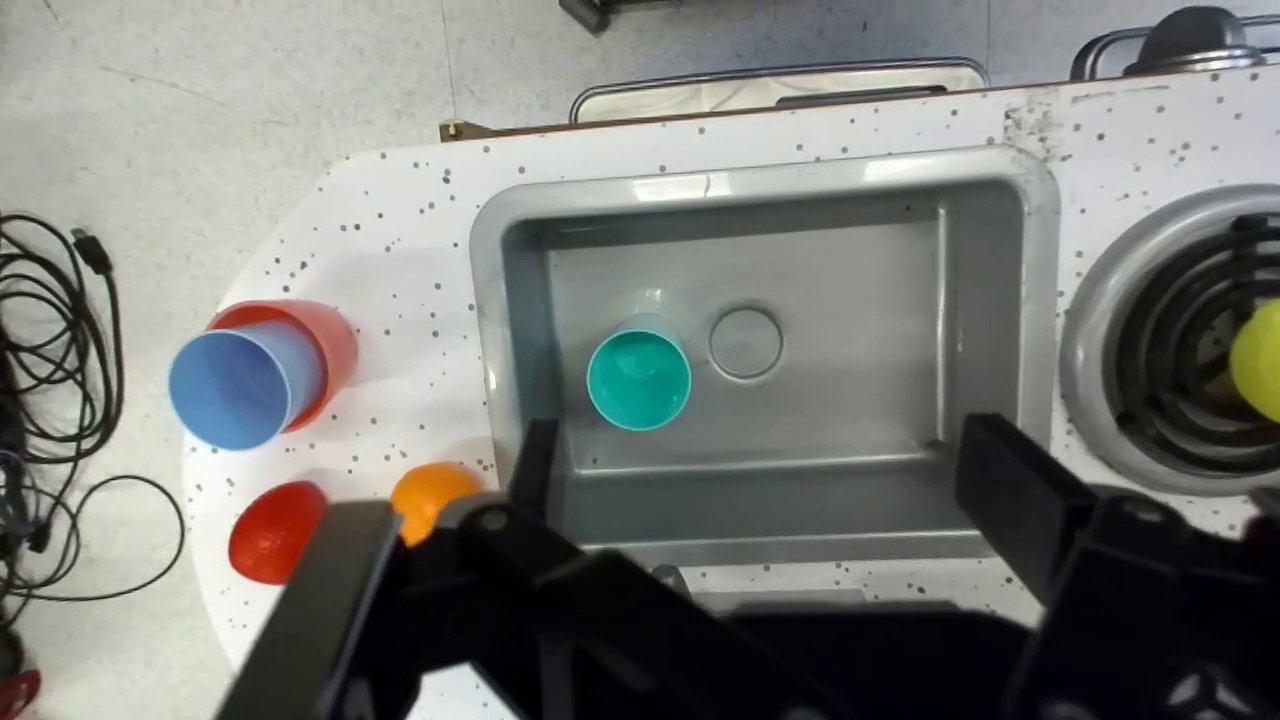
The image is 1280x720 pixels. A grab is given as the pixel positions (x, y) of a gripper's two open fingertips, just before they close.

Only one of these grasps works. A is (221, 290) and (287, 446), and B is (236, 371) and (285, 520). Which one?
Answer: A

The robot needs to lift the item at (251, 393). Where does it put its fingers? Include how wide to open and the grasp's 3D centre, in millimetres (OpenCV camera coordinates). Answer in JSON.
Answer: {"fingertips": [[227, 278], [308, 450]], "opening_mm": 78, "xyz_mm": [-154, 3, 307]}

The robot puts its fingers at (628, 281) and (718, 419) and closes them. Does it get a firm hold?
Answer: Yes

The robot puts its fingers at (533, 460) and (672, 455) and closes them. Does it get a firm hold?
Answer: No

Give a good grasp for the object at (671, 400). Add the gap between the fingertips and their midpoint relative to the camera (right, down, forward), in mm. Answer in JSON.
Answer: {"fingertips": [[578, 340], [706, 401]], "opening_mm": 69, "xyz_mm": [2, 6, 356]}

